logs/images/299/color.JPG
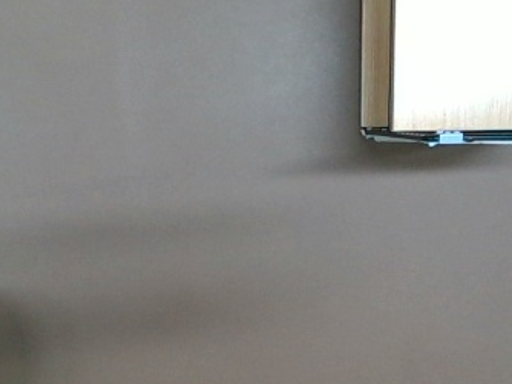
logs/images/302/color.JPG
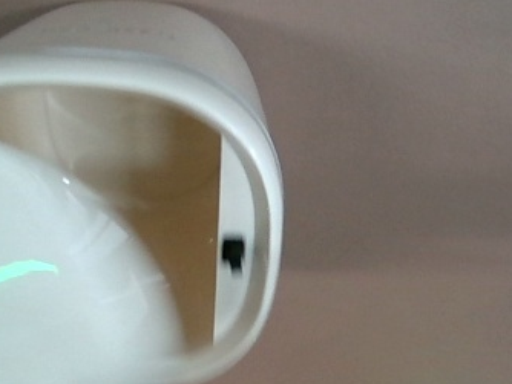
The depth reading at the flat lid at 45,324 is 0.212 m.
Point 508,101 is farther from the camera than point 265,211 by 0.127 m.
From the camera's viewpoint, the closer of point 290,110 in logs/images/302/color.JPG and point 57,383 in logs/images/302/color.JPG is point 57,383 in logs/images/302/color.JPG.
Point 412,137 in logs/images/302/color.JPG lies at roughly 0.334 m from the camera.
